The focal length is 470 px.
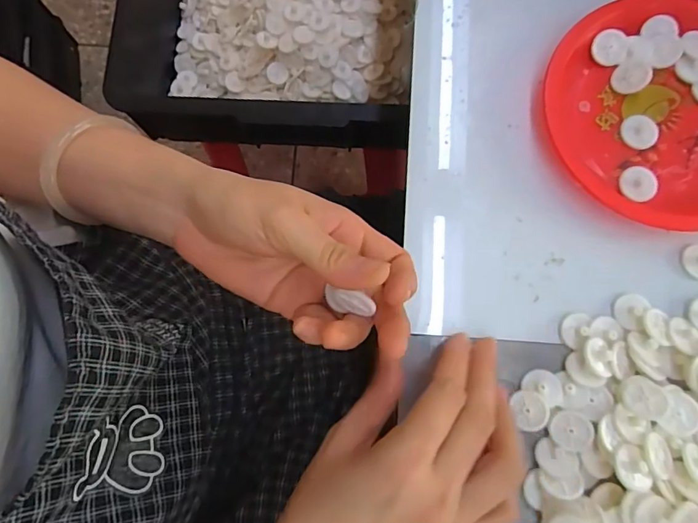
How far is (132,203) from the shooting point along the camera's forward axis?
0.852 ft

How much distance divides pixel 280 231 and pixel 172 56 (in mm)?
420

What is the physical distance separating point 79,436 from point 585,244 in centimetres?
28.4

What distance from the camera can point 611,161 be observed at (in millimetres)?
294

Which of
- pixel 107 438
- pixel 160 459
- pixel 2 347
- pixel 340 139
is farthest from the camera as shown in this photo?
pixel 340 139

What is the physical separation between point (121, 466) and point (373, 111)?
12.59 inches

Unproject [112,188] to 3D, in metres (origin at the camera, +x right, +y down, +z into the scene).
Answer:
(-0.133, -0.041, 0.263)

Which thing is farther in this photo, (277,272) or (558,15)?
(558,15)

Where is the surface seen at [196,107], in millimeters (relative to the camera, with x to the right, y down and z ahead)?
(-135, -137, 415)

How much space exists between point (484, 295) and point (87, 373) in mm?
212

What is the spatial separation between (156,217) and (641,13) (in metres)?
0.325

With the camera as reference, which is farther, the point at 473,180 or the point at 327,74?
the point at 327,74

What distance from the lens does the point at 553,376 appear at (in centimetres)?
26.5

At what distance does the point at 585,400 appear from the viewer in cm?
26.0

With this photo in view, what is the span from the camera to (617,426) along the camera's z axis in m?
0.247

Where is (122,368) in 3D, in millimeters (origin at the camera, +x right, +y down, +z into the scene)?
(-102, 48, 211)

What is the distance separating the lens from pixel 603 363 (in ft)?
0.851

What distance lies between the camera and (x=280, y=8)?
1.519ft

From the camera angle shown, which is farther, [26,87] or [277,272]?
[26,87]

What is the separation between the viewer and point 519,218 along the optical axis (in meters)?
0.289

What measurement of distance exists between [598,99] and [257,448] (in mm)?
354

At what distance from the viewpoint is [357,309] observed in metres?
0.236

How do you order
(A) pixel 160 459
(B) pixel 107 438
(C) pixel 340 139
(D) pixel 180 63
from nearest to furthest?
(B) pixel 107 438 < (A) pixel 160 459 < (C) pixel 340 139 < (D) pixel 180 63
